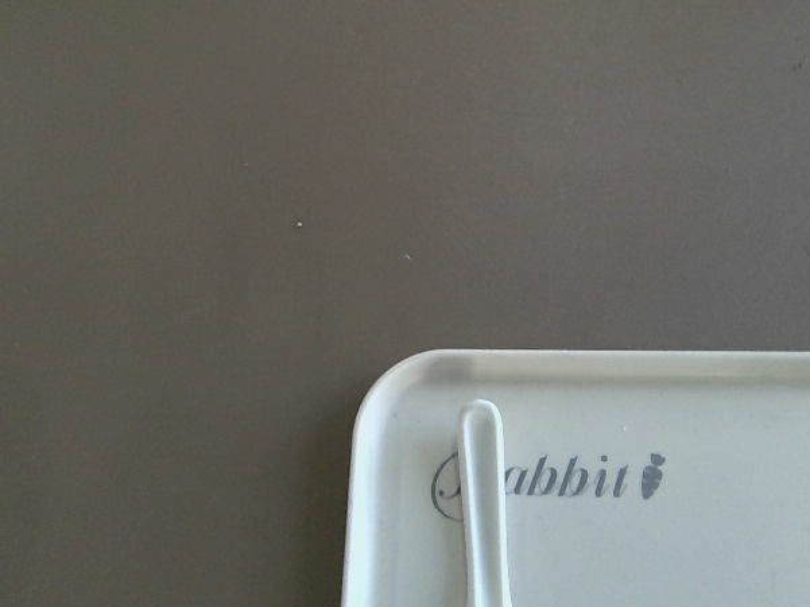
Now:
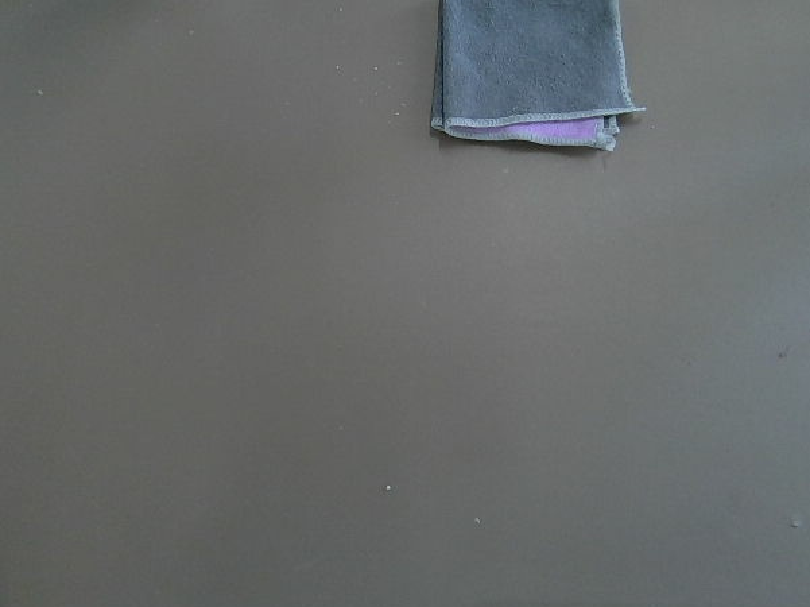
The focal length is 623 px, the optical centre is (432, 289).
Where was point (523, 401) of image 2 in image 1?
[469, 127]
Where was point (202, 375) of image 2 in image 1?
[90, 114]
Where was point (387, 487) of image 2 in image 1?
[298, 224]
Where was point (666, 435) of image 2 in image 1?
[647, 157]
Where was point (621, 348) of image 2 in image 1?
[593, 67]
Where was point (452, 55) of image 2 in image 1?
out of view
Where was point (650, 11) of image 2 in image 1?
out of view
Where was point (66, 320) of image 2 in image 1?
out of view
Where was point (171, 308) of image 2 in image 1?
[61, 48]
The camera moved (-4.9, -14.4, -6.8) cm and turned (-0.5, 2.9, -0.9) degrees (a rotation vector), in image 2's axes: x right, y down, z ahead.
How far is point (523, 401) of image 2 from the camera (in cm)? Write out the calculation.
In image 1: (469, 127)
Lens distortion: small
With the camera's turn undone = (469, 127) rotated by (0.5, -2.9, 0.9) degrees = (440, 122)
Disparity in y = 122 − 401 = -279 px
Pixels from centre = 122 − 289 = -167 px
Depth = (focal length × move down − pixels from centre × move ahead) ÷ disparity = (623 × (-14.4) − (-167) × (-6.8)) ÷ (-279) = (-8971.2 − 1135.6) ÷ (-279) = -10106.8 ÷ (-279) = 36.2 cm
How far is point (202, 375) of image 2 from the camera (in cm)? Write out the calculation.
In image 1: (90, 114)
Lens distortion: small
With the camera's turn undone = (90, 114) rotated by (0.5, -2.9, 0.9) degrees = (50, 97)
Disparity in y = 97 − 375 = -278 px
Pixels from centre = 97 − 289 = -192 px
Depth = (focal length × move down − pixels from centre × move ahead) ÷ disparity = (623 × (-14.4) − (-192) × (-6.8)) ÷ (-278) = (-8971.2 − 1305.6) ÷ (-278) = -10276.8 ÷ (-278) = 37.0 cm
